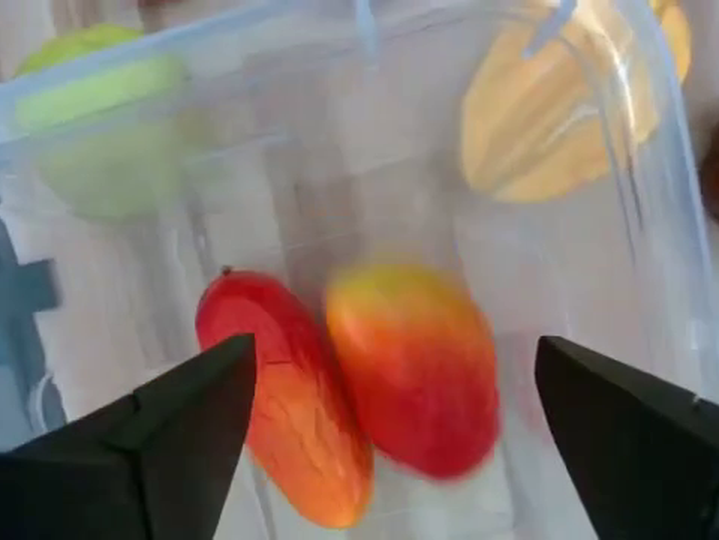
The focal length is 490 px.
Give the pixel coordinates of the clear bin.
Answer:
(650, 167)

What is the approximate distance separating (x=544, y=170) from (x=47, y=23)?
24.1 cm

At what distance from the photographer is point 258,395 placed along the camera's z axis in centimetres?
20.2

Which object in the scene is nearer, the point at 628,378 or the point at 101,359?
the point at 628,378

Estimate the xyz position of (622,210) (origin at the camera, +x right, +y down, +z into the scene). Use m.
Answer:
(0.126, -0.028, 0.236)

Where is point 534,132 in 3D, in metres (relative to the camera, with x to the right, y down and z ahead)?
(0.067, -0.053, 0.189)

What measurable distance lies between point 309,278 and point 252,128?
78 millimetres

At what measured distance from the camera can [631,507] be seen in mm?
77

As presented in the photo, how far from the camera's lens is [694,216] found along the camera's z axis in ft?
0.771

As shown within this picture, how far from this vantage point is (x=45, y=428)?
264mm

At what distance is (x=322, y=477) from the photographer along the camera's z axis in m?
0.205

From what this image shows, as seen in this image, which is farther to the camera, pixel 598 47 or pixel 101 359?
pixel 101 359

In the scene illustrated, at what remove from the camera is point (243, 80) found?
23.4cm

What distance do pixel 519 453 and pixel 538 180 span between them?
0.145 metres

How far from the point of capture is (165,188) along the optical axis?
24.2cm

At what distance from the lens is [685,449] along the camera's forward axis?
66mm

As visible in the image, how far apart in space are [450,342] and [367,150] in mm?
104

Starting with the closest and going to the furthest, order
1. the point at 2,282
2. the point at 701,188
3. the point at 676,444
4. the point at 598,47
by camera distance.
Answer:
the point at 676,444 → the point at 598,47 → the point at 701,188 → the point at 2,282
